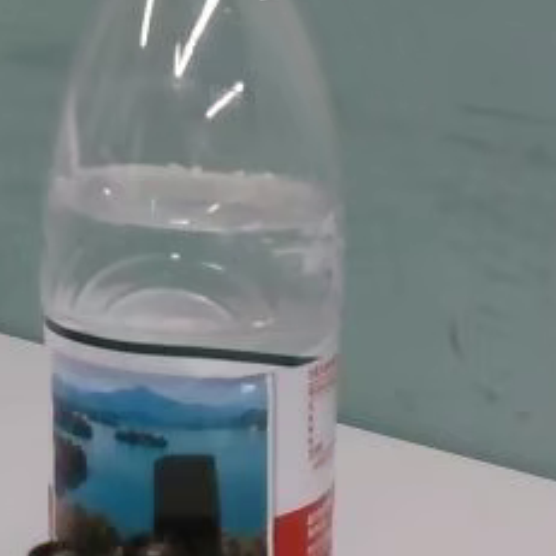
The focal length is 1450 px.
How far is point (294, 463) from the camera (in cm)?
29.4
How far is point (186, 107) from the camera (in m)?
0.283
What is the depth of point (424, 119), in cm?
58.3
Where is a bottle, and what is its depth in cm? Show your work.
Location: (193, 282)
Opposite edges: (43, 231), (341, 240)
Span in the image = sqrt((341 - 43)**2 + (240 - 231)**2) = 298 px
Real span ~ 6.1 cm
Depth = focal length * real span / span in the image = 1450 * 6.1 / 298 = 29.7 cm
